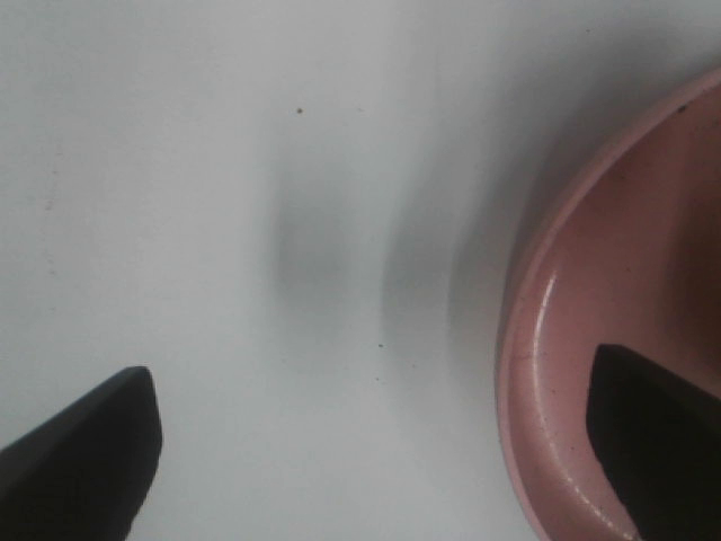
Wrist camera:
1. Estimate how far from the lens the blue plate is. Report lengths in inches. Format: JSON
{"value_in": null}
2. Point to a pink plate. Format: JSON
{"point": [586, 337]}
